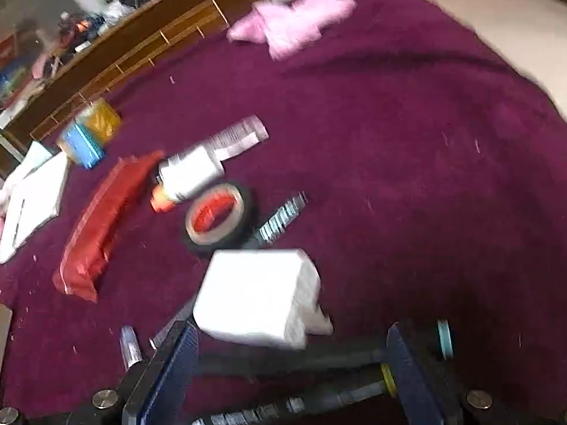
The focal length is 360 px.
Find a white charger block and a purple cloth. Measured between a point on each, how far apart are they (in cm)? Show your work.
White charger block: pixel (255, 296), depth ≈ 18.1 cm
Purple cloth: pixel (456, 201), depth ≈ 19.1 cm
Offset in the image plane ≈ 12.4 cm
Depth offset = 19.1 − 18.1 = 1.0 cm
Total distance = √(offset in the image plane² + depth offset²) = √(12.4² + 1.0²) = 12.4 cm
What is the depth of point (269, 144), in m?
0.30
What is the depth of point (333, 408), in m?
0.16
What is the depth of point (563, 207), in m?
0.15
